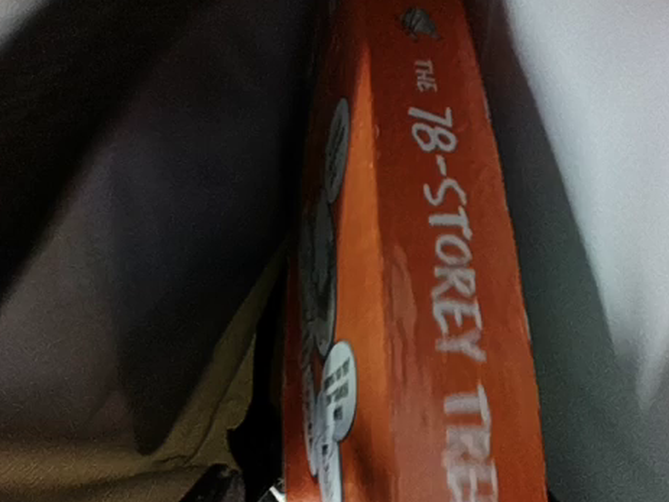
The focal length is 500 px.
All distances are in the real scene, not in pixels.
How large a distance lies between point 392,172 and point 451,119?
1.7 cm

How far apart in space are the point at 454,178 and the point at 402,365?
0.032 metres

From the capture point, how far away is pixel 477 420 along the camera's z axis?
62mm

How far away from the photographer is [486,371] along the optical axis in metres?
0.066

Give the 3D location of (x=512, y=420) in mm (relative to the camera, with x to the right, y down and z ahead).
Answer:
(24, 23, 63)

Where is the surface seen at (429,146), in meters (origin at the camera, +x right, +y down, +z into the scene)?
(0.016, -0.017, 0.080)

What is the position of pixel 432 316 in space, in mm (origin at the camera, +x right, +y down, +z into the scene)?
(14, 9, 68)

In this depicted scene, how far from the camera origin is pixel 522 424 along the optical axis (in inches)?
2.46

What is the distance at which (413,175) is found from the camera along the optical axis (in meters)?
0.077

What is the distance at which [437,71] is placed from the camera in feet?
0.288

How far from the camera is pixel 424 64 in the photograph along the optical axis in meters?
0.088

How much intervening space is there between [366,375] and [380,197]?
1.05 inches

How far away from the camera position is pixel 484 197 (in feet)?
0.254

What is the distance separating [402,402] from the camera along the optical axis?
0.062 meters

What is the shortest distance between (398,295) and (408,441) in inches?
0.79

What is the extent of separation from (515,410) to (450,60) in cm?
6.5

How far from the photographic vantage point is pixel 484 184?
3.09 inches
